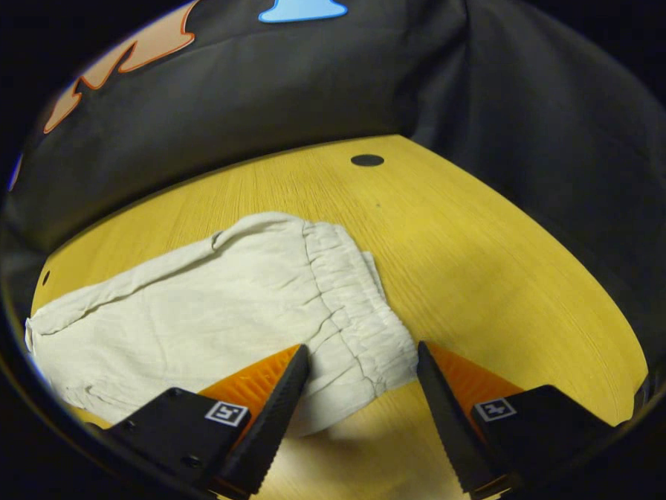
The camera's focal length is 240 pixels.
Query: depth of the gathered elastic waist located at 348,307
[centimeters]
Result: ~15.6 cm.
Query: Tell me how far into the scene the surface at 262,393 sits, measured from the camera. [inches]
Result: ~3.4 in.
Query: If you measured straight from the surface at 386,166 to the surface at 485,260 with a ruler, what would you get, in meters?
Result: ~0.237 m.
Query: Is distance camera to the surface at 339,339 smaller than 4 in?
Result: No.
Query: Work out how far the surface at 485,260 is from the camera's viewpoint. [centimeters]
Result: ~19.3 cm.
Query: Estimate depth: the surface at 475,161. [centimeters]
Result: ~55.3 cm.
